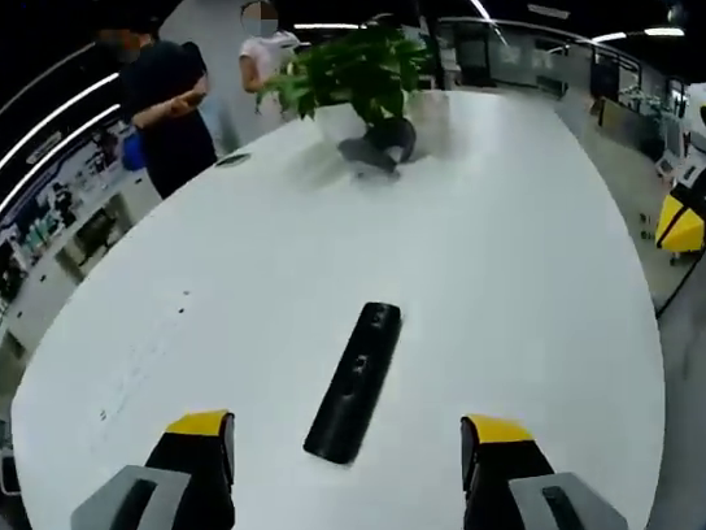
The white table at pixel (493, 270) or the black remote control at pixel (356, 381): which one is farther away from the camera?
the white table
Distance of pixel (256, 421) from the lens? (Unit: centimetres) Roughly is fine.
21 cm
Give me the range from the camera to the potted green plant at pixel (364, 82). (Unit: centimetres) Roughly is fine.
45 cm
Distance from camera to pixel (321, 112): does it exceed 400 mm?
yes
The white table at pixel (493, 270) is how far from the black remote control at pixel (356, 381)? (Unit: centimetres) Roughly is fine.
19 cm
